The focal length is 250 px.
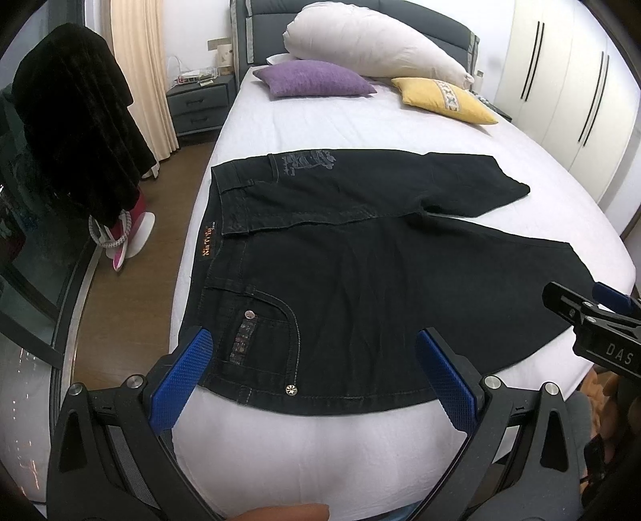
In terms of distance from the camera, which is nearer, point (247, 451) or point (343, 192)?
point (247, 451)

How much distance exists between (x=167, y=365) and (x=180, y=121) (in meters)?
2.022

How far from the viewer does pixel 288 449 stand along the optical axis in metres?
0.173

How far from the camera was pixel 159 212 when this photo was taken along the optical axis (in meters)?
1.219

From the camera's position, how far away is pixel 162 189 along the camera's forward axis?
1344 mm

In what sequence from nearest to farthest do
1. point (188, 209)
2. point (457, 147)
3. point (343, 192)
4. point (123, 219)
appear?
point (343, 192)
point (457, 147)
point (123, 219)
point (188, 209)

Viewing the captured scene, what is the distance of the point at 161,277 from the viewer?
0.979 meters

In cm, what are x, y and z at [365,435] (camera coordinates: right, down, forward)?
(4.2, 15.8, 18.4)

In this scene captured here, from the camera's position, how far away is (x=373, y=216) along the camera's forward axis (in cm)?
34.3

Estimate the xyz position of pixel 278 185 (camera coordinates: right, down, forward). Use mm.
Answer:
(-63, -119, 373)

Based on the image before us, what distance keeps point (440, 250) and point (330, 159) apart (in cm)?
25.9

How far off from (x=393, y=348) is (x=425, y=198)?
272 mm

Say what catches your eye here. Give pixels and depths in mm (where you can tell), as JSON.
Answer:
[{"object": "dark garment", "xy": [76, 132]}, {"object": "white bed", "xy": [320, 120], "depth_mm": 638}, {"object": "large white pillow", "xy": [372, 43]}, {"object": "yellow cushion", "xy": [442, 100], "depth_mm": 752}, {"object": "purple cushion", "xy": [315, 78], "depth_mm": 766}, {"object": "nightstand", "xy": [200, 102], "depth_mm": 1354}]

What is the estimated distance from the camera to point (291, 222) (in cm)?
32.1

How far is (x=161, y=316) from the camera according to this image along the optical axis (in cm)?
87.5

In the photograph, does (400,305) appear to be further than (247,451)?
Yes

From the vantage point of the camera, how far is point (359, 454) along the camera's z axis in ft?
0.567

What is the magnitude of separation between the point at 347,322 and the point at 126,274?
4.001ft
